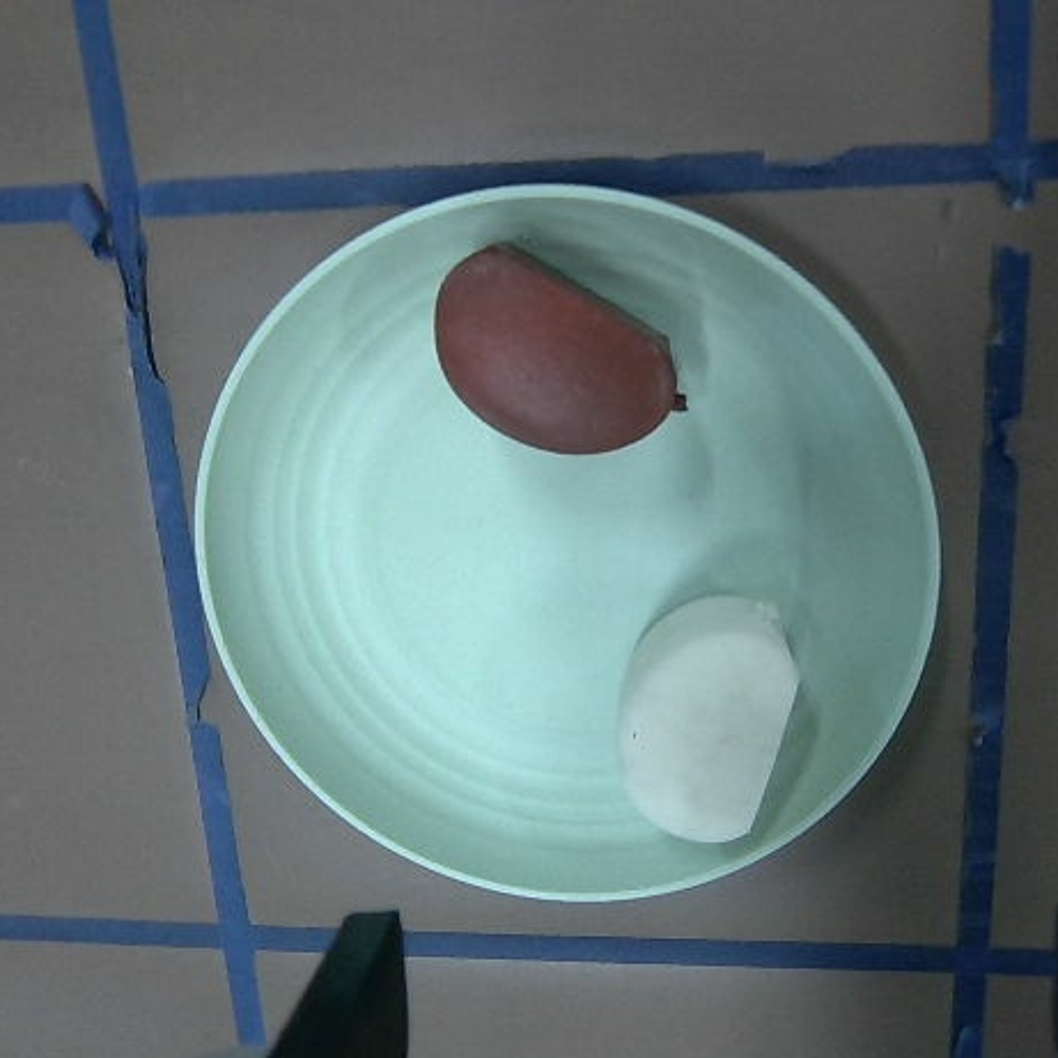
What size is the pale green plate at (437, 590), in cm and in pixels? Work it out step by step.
Real span ≈ 19.8 cm
Edge pixels: (198, 542), (937, 542)
Span in the image = 937 − 198 = 739 px
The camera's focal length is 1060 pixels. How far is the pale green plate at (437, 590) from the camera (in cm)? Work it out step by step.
Depth = focal length × real span ÷ span in the image = 1060 × 19.8 ÷ 739 = 28.4 cm
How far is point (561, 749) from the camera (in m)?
0.323
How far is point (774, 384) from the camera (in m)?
0.287
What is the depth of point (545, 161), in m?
0.282
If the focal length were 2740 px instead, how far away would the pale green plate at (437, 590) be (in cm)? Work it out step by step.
Depth = focal length × real span ÷ span in the image = 2740 × 19.8 ÷ 739 = 73.4 cm
